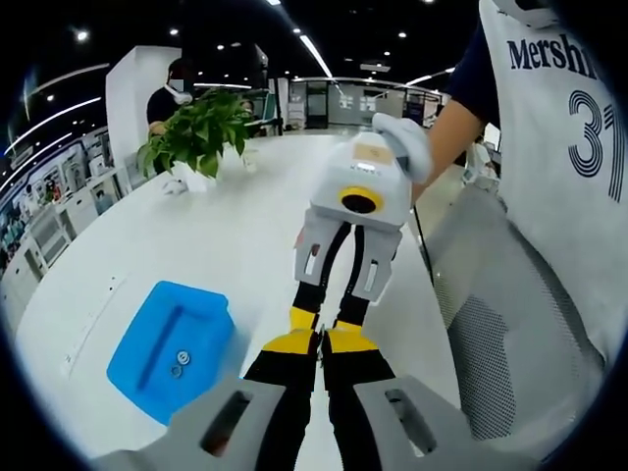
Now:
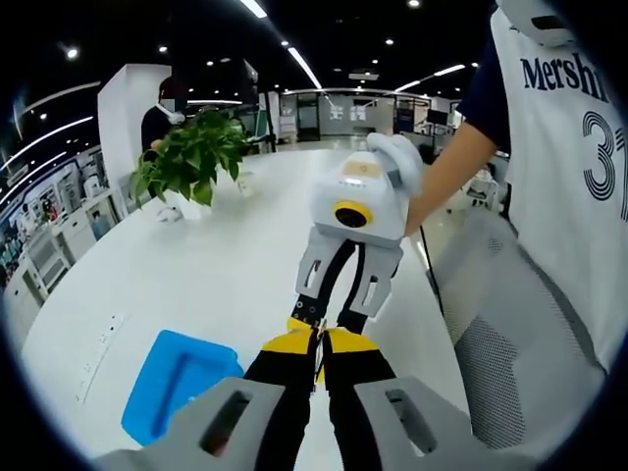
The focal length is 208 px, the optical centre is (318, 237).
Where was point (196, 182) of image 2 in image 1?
[203, 155]
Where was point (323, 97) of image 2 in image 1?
[333, 86]
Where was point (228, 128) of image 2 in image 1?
[236, 106]
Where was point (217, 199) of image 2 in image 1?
[222, 174]
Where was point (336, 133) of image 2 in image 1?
[344, 123]
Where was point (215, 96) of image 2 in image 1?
[224, 80]
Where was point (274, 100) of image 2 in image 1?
[283, 86]
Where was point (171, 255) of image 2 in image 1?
[174, 223]
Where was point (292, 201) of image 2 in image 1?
[295, 178]
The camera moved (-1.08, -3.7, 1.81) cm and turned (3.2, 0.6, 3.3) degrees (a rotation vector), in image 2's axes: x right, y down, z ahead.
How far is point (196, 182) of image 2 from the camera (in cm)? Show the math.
Same point in image 1: (203, 155)
Lens distortion: too large to triangulate
Depth ≈ 49.4 cm
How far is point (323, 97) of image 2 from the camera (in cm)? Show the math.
Same point in image 1: (333, 86)
Lens distortion: too large to triangulate
Depth ≈ 532.3 cm
